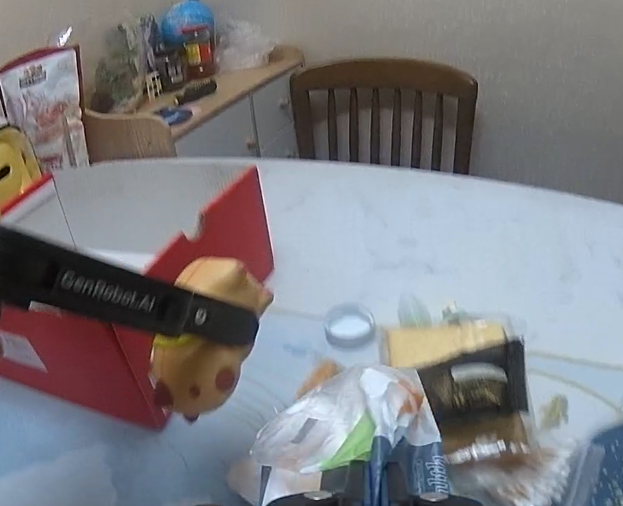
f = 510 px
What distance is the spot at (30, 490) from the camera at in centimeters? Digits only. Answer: 30.3
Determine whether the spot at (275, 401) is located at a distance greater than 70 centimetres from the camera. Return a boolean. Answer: false
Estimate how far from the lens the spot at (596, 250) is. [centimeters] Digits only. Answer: 47.3
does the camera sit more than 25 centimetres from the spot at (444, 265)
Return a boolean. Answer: true
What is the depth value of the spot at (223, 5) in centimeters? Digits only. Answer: 127.2
